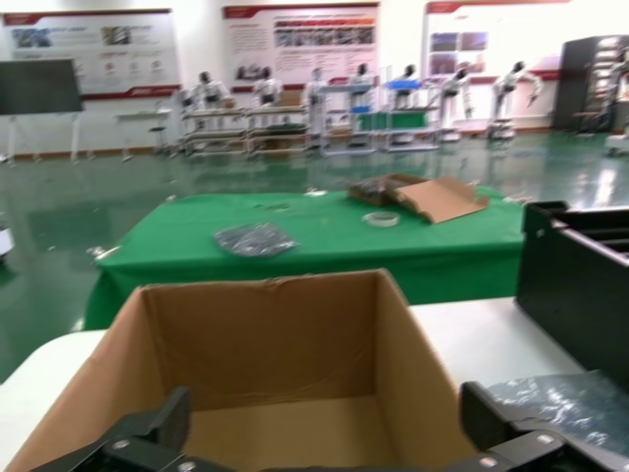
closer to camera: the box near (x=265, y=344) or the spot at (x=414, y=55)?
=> The box near (x=265, y=344) is closer.
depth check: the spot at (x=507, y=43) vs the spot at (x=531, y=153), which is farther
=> The spot at (x=507, y=43) is the more distant one.
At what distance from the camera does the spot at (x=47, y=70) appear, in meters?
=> The depth is 5.73 m.
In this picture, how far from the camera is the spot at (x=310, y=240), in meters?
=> 0.96 m, roughly.
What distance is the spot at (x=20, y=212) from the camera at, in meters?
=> Around 4.16 m.
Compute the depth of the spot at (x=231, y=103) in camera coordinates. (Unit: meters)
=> Roughly 6.27 m from the viewpoint.
